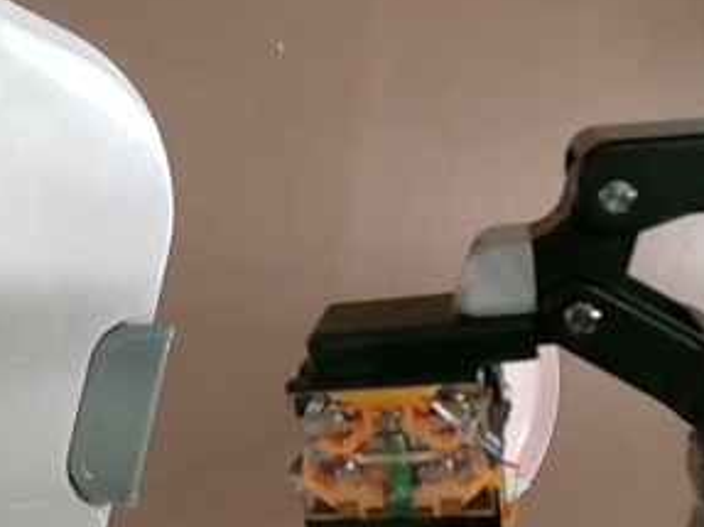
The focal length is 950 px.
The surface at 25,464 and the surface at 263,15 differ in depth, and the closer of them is the surface at 25,464.
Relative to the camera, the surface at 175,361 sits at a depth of 53.9 centimeters.
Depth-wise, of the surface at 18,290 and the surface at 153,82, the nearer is the surface at 18,290.
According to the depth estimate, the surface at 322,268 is 62.5 centimeters from the camera.
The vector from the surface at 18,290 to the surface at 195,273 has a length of 24.5 centimeters.
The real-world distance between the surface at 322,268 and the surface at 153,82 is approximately 17.2 centimeters.
